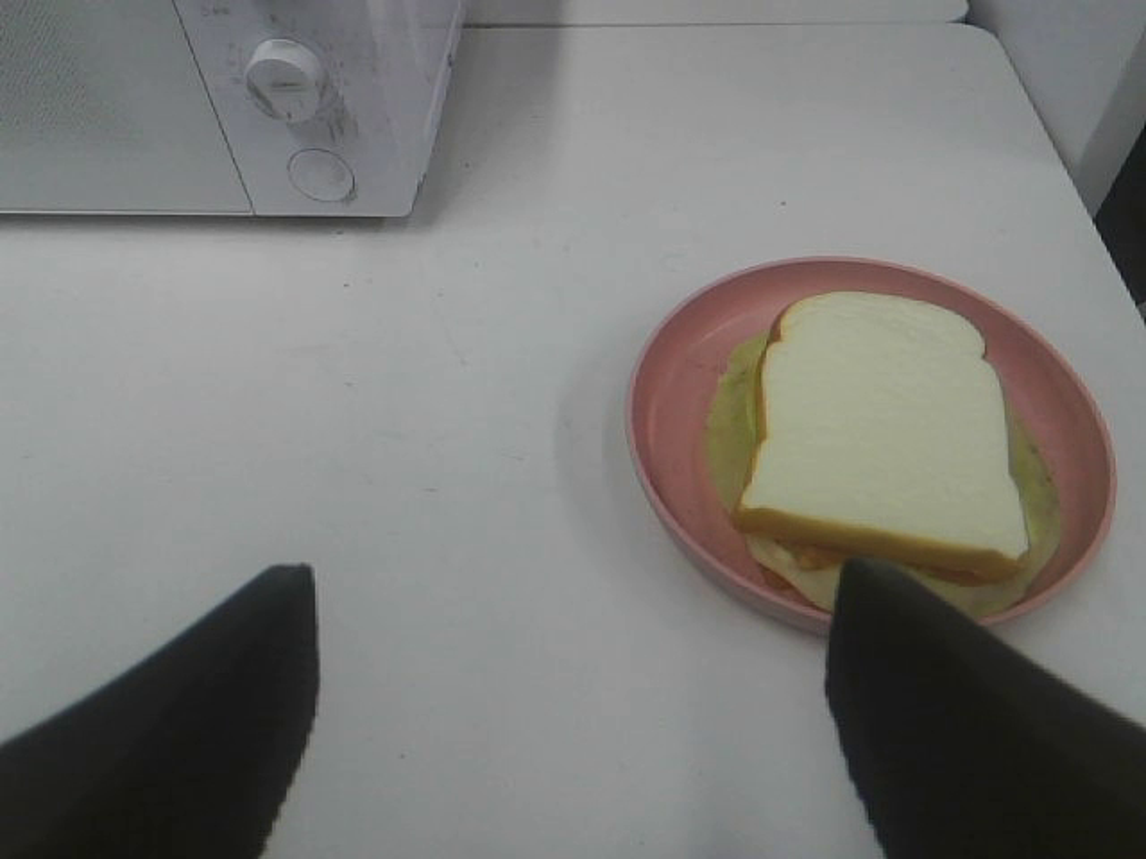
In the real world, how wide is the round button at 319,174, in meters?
I'd say 0.04 meters.
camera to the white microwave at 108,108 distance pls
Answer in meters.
0.47 meters from the camera.
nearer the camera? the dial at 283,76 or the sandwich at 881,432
The closer one is the sandwich.
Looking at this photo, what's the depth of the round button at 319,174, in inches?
The camera is 20 inches from the round button at 319,174.
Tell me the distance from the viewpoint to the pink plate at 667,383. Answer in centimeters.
The camera is 44 centimeters from the pink plate at 667,383.
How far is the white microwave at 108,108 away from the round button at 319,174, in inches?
Looks like 4 inches.
